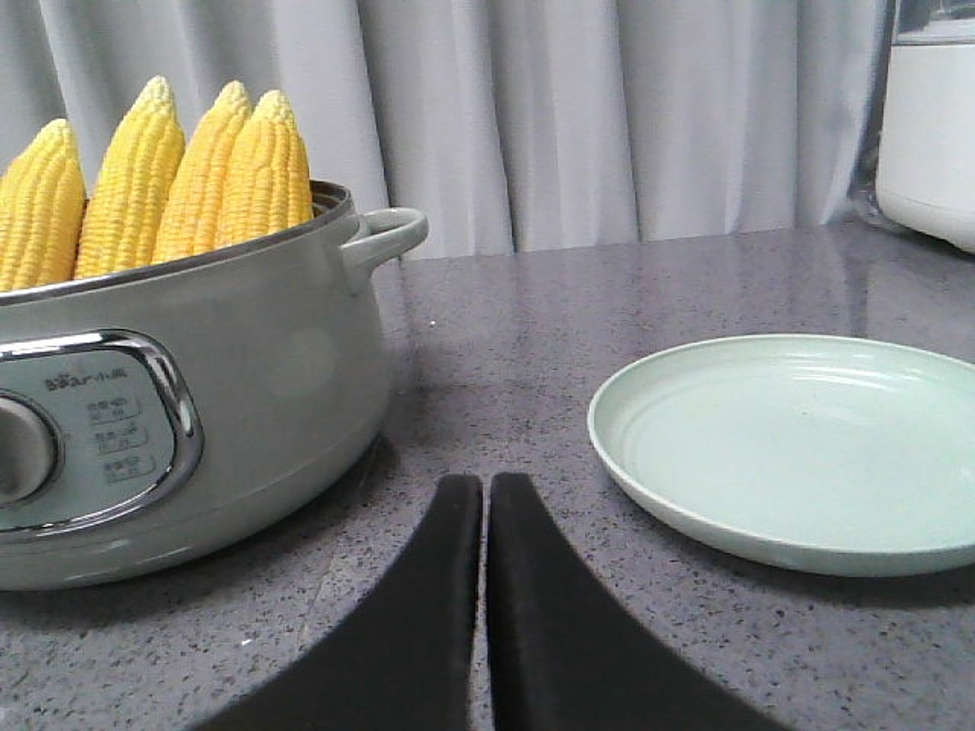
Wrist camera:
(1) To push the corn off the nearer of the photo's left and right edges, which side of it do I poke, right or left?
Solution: right
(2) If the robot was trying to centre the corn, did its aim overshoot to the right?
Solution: yes
